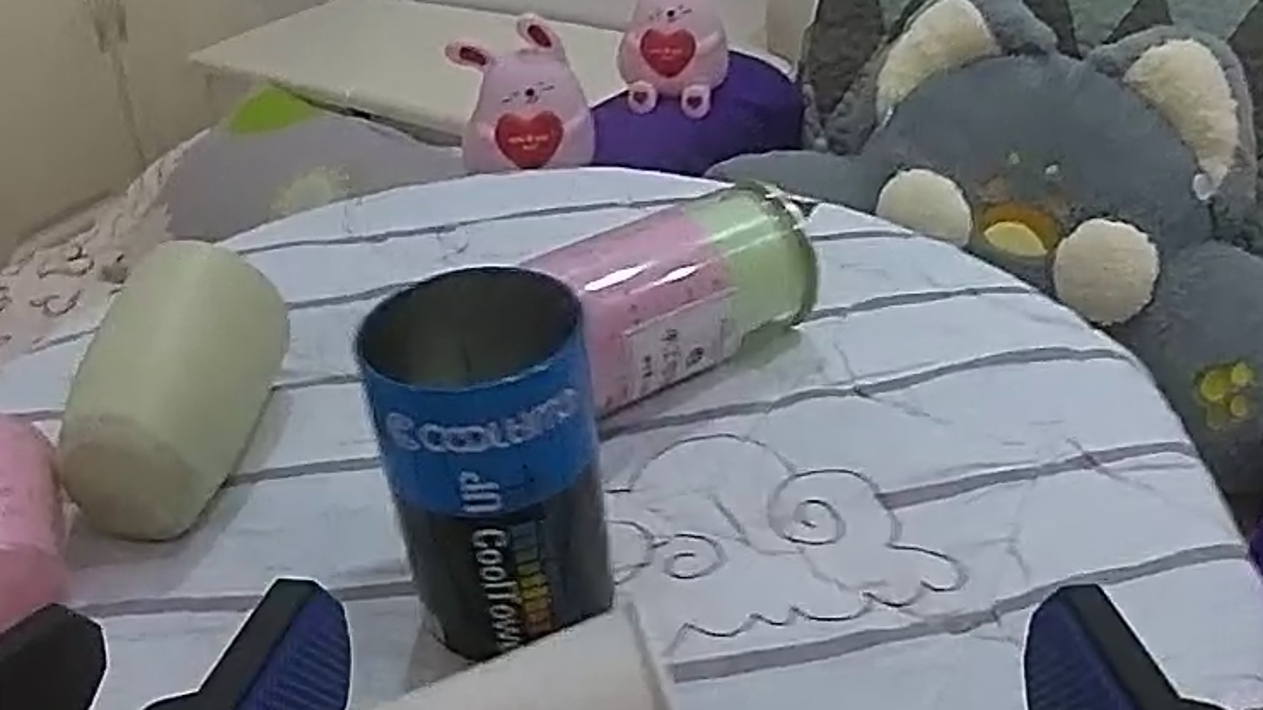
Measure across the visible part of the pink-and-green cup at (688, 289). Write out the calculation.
True size ≈ 6.4 cm
Edge pixels: (652, 214), (723, 361)
Size in pixels = √((723 - 652)² + (361 - 214)²) = 163 px
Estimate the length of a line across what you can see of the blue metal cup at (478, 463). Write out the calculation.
True size ≈ 5.9 cm
Edge pixels: (388, 486), (597, 433)
Size in pixels = √((597 - 388)² + (486 - 433)²) = 216 px
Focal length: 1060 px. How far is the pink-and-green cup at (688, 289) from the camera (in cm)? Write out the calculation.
Depth = focal length · true size / size in pixels = 1060 · 6.4 / 163 = 41.6 cm
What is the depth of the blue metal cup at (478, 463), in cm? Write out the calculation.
Depth = focal length · true size / size in pixels = 1060 · 5.9 / 216 = 29.0 cm
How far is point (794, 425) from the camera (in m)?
0.403
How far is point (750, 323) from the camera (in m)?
0.424
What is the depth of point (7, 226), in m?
1.716
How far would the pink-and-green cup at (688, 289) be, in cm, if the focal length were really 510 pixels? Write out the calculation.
Depth = focal length · true size / size in pixels = 510 · 6.4 / 163 = 20.0 cm
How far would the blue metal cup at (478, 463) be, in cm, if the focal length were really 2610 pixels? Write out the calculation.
Depth = focal length · true size / size in pixels = 2610 · 5.9 / 216 = 71.3 cm
